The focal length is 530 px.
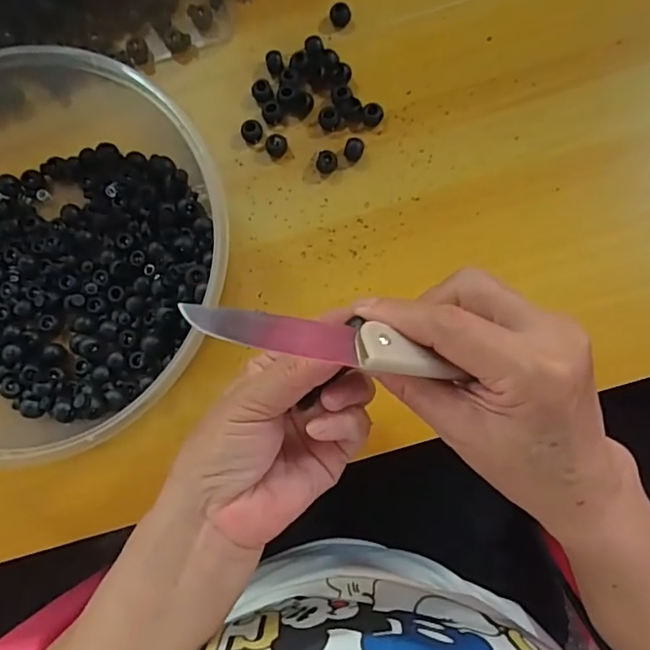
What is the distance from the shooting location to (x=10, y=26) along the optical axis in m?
0.407

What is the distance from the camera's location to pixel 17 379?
0.354 metres

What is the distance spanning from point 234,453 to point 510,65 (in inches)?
13.32

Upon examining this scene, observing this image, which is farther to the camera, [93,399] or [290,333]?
[93,399]

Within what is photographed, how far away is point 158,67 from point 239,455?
322mm

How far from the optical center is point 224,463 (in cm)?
24.0

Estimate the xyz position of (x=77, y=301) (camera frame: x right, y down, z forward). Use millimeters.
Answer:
(-170, -16, 362)

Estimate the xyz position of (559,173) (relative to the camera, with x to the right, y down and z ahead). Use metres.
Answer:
(0.165, -0.107, 0.372)

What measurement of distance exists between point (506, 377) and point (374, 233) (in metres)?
0.196

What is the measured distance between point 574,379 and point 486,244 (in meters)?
0.183

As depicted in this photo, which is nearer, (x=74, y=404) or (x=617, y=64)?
(x=74, y=404)

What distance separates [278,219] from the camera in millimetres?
380

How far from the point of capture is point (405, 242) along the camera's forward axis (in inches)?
14.55

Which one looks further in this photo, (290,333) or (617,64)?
(617,64)

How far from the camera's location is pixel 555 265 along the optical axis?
14.26 inches

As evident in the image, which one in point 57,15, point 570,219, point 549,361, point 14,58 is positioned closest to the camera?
point 549,361

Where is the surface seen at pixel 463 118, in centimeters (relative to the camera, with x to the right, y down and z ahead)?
(10.0, -14.9, 38.2)

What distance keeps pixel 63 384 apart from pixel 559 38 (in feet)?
1.405

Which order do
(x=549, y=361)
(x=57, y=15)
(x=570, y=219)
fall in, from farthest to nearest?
1. (x=57, y=15)
2. (x=570, y=219)
3. (x=549, y=361)

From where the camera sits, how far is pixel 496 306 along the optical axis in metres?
0.214

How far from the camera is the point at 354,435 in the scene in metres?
0.246

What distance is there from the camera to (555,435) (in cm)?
20.5
